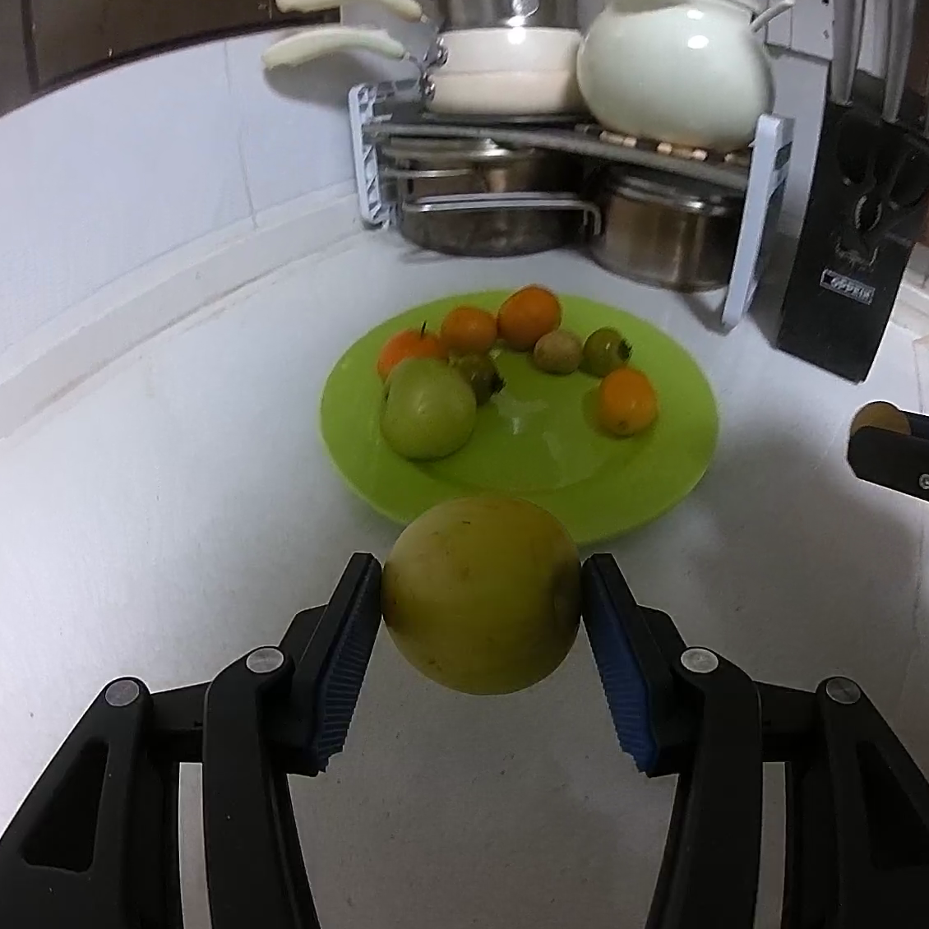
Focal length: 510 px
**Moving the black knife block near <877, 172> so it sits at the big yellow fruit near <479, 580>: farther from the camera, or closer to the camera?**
Closer

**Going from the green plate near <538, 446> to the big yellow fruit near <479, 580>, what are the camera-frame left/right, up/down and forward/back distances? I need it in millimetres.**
Left by 30 millimetres, then down by 23 millimetres, then back by 163 millimetres

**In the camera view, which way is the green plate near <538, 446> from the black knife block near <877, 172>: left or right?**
Left

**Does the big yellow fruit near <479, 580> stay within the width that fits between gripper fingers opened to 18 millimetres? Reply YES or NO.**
NO

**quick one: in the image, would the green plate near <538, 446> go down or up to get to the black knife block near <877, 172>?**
Up

